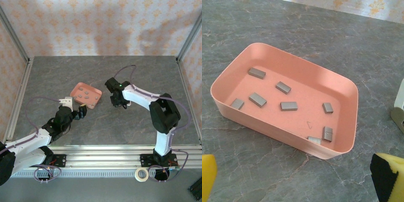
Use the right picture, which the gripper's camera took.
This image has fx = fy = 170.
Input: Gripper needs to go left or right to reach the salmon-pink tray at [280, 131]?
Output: left
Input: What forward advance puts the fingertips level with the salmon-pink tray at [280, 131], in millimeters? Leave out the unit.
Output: 84
